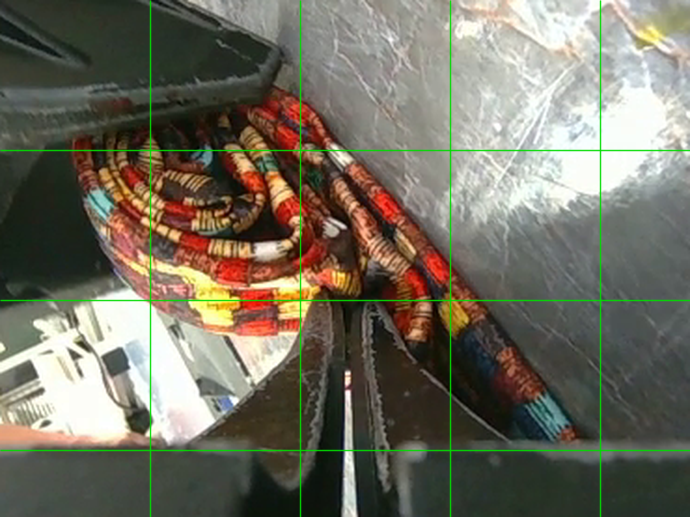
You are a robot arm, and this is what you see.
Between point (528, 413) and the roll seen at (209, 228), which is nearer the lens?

Point (528, 413).

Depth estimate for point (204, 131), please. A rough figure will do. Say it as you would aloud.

One hundred forty-seven millimetres.

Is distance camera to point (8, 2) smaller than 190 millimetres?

Yes.

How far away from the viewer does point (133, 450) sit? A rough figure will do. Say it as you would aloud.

Thirty-six millimetres.

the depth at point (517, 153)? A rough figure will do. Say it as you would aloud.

Ninety-five millimetres.

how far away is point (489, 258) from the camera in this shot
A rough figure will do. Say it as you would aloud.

One hundred twelve millimetres.

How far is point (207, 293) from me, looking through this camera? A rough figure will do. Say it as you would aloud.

One hundred thirty millimetres.

